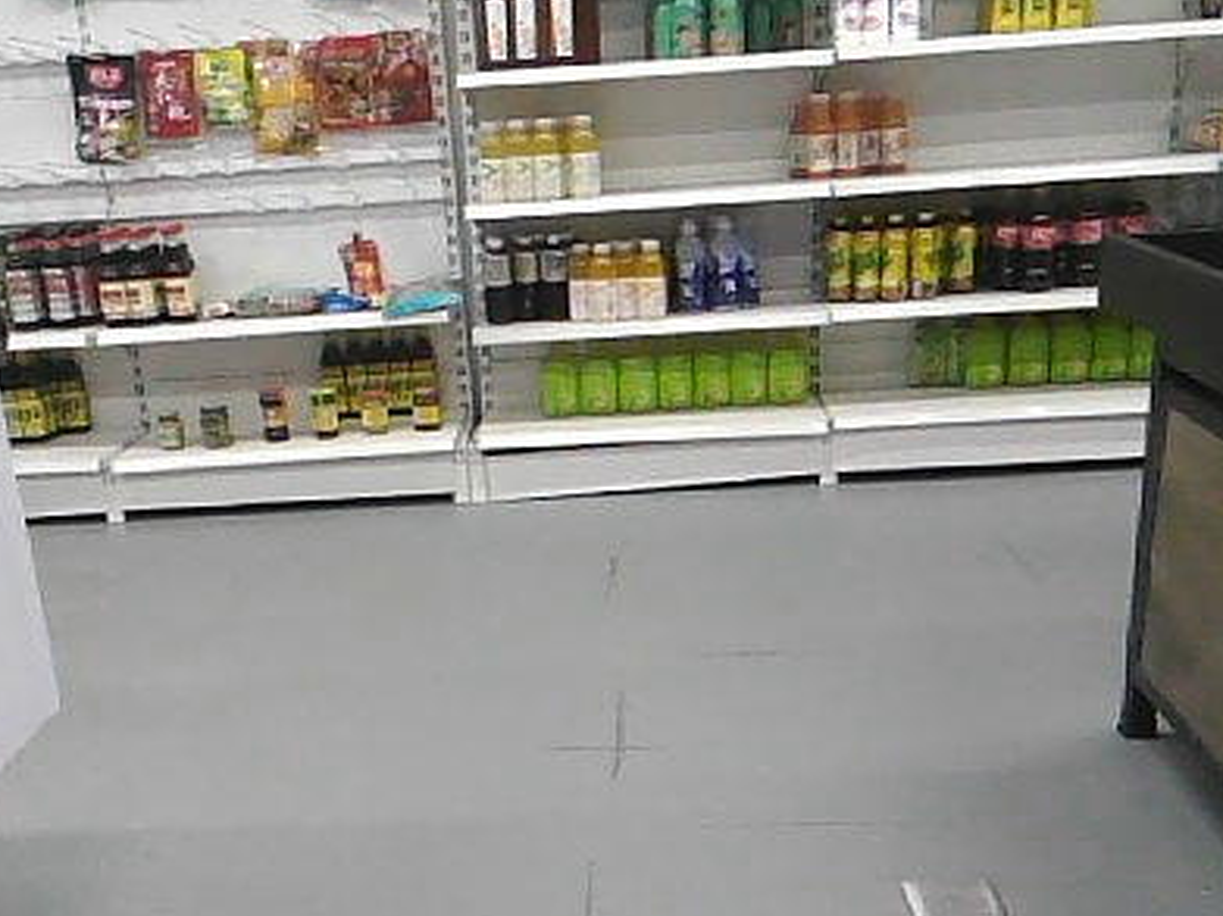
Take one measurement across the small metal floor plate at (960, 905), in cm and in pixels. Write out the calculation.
Physical size ≈ 11.6 cm
Edges: (908, 905), (1002, 905)
Apparent size = 1002 − 908 = 94 px
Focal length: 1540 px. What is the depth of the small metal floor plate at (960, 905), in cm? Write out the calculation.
Distance = focal length × physical size ÷ apparent size = 1540 × 11.6 ÷ 94 = 190.0 cm
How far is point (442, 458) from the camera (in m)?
3.94
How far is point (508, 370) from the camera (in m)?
4.18
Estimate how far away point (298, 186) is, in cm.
409.3
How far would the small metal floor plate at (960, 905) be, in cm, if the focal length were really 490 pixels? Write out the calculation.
Distance = focal length × physical size ÷ apparent size = 490 × 11.6 ÷ 94 = 60.5 cm
